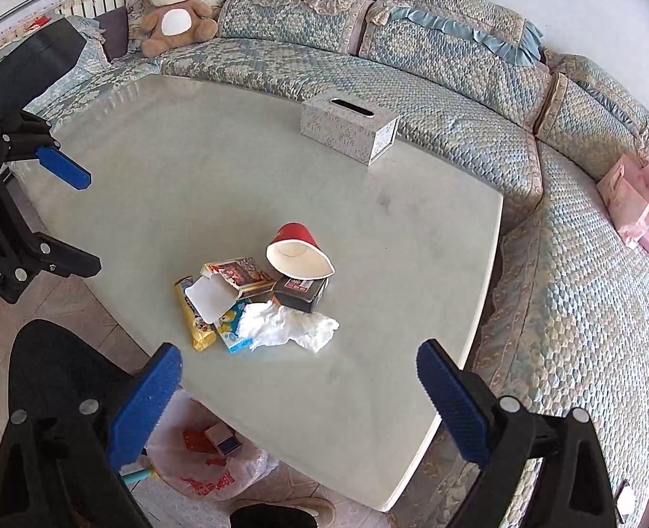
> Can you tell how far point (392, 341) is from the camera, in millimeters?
I'd say 395 millimeters.
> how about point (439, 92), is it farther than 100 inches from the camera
No
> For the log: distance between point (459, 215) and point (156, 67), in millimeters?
1627 millimeters
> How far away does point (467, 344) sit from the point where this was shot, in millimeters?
Maybe 399 millimeters.
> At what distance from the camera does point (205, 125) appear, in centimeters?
Looks like 65.0 centimeters.
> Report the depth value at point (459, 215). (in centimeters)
Looks like 54.3 centimeters.
